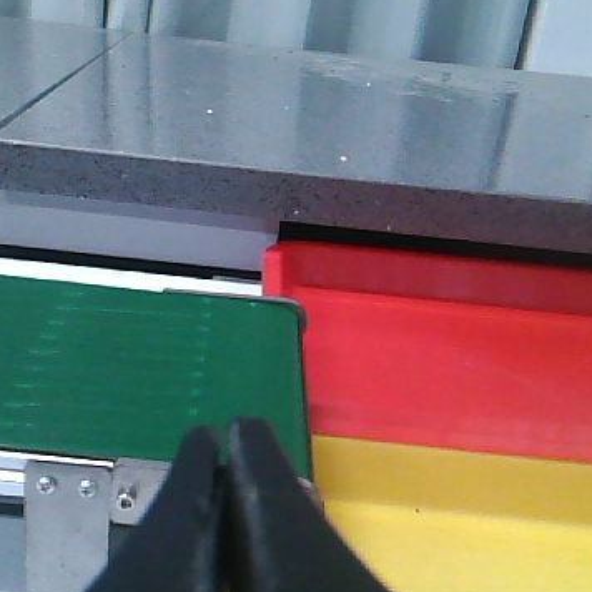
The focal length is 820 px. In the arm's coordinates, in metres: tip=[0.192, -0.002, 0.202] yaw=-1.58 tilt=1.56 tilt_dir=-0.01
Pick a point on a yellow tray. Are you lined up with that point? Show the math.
Yellow tray: pixel (542, 566)
Going straight down, the gripper lands: below the image
Offset right in the image: about 0.151 m
Offset up in the image: about 0.202 m
Image right, in the arm's axes = (cos(yaw), sin(yaw)) = (cos(-1.58), sin(-1.58)) = (-0.009, -1.000)
Image up, in the arm's axes = (-sin(yaw), cos(yaw)) = (1.000, -0.009)
Move = offset right * image right + offset up * image up = 0.151 * (-0.009, -1.000) + 0.202 * (1.000, -0.009) = (0.201, -0.153) m
Target = tip + move = (0.192, -0.002) + (0.201, -0.153) = (0.393, -0.155) m
Length of the move = sqrt(0.201^2 + (-0.153)^2) = 0.253 m
Lined up (within 0.02 m)? 0.253 >= 0.02, so no
